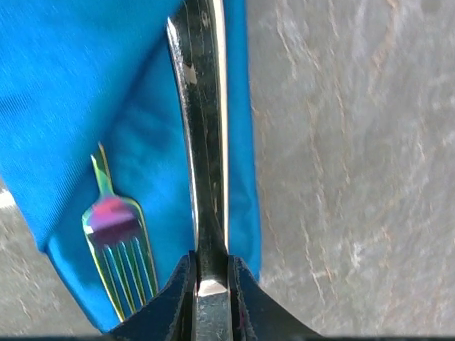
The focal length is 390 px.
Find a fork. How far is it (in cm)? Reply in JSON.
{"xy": [114, 226], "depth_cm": 15.9}
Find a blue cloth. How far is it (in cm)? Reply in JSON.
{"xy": [52, 54], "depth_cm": 10.6}
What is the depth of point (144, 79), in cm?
12.4
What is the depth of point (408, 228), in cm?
26.6
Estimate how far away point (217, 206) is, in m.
0.132
